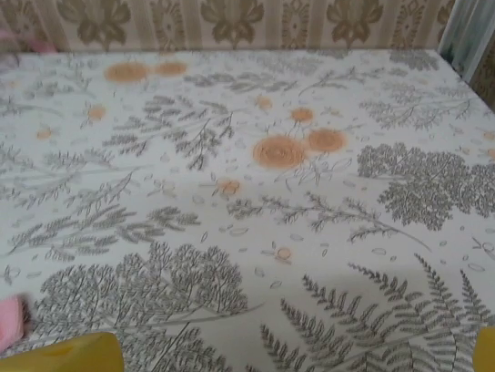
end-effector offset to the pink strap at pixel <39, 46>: 0.269 meters to the left, 0.074 meters up and 0.346 meters forward.
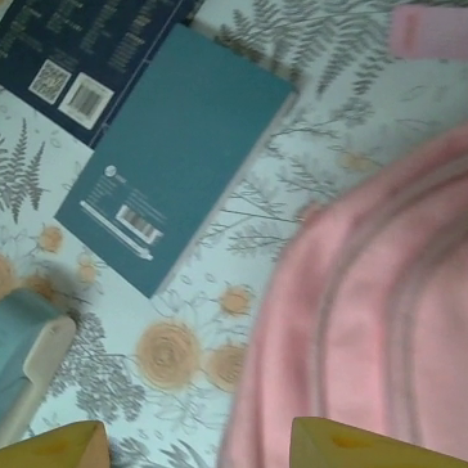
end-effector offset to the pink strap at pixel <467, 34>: 0.147 meters to the right, 0.065 meters up and 0.218 meters forward.
